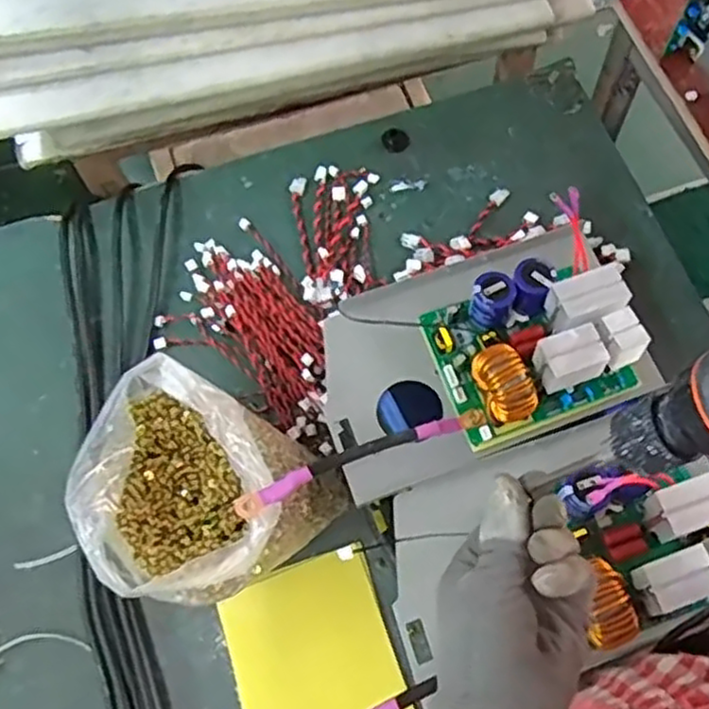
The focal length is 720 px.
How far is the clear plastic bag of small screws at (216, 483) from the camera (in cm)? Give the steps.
Edge pixels: (114, 387), (320, 534)
Real size: about 19.9 cm
Size in the image = sqrt((320 - 114)^2 + (534 - 387)^2) = 253 px
Distance = focal length * real size / size in the image = 720 * 19.9 / 253 = 56.6 cm
